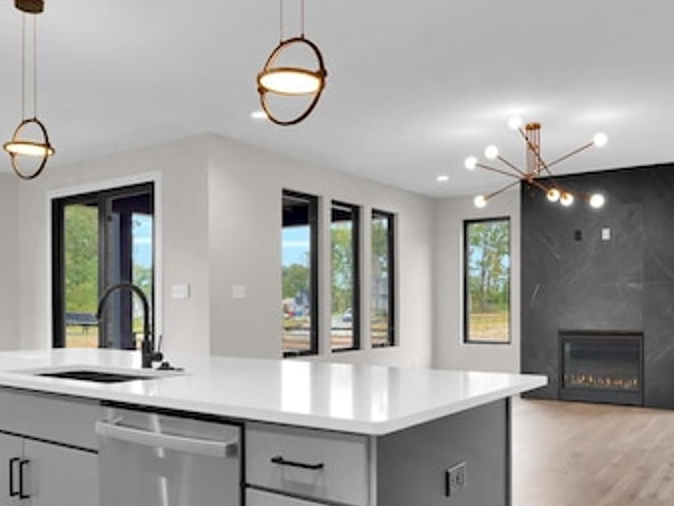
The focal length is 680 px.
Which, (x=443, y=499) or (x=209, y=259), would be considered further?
(x=209, y=259)

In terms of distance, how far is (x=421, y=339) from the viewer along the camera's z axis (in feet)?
30.2

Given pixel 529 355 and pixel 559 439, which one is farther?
pixel 529 355

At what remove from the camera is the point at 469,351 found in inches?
369

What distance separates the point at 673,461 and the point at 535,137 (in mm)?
2915

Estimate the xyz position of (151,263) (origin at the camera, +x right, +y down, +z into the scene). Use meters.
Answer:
(-1.80, 0.11, 6.54)

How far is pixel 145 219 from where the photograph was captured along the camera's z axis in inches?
279

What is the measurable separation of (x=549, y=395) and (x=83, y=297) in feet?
18.2

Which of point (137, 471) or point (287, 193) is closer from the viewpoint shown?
point (137, 471)

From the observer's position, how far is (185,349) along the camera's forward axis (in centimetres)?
595

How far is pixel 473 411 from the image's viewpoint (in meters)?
2.06

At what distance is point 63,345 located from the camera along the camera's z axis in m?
7.29

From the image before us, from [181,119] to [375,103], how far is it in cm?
158

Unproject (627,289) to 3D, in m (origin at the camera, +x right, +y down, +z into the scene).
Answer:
(3.24, 0.43, 7.81)

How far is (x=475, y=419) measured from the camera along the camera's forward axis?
6.76 ft

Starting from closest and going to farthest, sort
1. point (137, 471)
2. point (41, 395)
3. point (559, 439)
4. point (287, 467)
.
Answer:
point (287, 467), point (137, 471), point (41, 395), point (559, 439)

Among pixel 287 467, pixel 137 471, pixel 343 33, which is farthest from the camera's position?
pixel 343 33

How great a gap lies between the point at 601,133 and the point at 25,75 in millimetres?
4692

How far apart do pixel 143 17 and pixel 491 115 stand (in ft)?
9.81

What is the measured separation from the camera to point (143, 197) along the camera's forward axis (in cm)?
717

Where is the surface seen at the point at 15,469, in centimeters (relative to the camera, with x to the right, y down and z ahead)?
(-117, 78, 236)

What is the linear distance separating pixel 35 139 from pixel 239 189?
5.93 ft

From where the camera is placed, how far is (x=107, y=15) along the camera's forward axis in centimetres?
366
